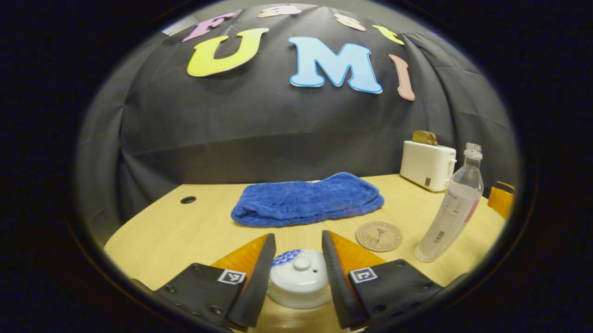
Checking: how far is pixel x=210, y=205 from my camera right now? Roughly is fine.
37 cm.
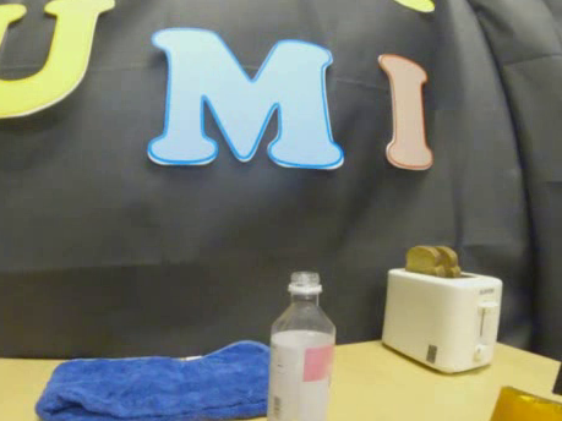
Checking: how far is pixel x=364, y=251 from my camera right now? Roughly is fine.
79 cm.
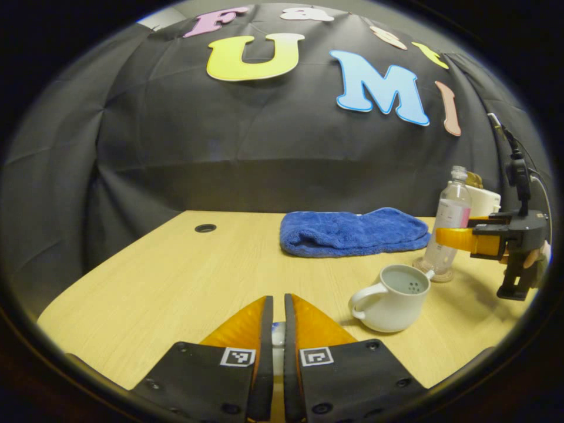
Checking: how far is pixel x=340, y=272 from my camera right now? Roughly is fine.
29 cm.
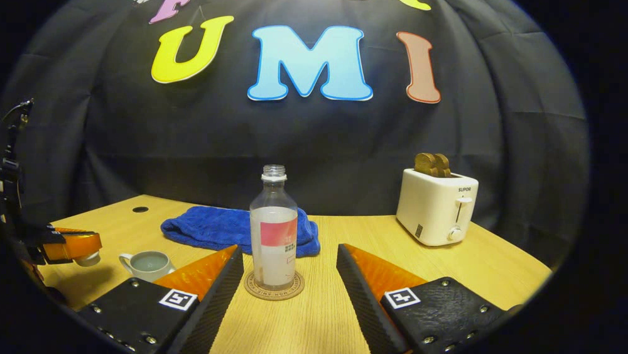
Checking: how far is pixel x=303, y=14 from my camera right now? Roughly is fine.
47 cm.
